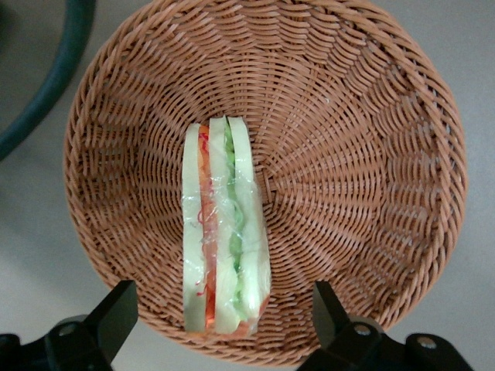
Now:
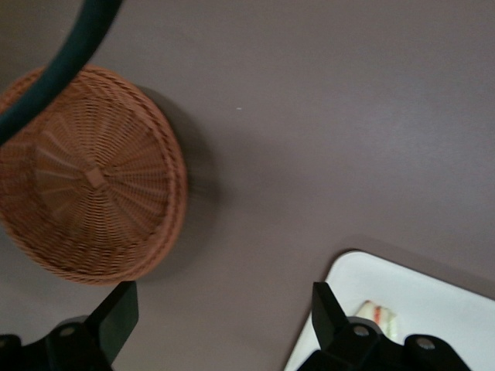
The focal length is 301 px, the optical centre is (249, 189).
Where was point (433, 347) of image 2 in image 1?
on the gripper
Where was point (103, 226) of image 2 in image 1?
hidden
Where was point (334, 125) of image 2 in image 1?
out of view
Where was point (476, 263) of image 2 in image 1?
out of view
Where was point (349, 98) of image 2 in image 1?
out of view
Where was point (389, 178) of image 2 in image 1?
out of view
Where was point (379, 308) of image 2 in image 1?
out of view
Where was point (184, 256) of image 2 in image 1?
hidden
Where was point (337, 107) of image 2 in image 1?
out of view
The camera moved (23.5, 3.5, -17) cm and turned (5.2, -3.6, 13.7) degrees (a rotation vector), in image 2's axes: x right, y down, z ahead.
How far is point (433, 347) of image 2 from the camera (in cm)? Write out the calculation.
Same point in image 1: it moves with the camera, so can't triangulate
Depth ≈ 9.3 cm
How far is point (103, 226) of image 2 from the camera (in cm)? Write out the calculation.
Same point in image 1: hidden, so can't triangulate
Depth ≈ 43.8 cm
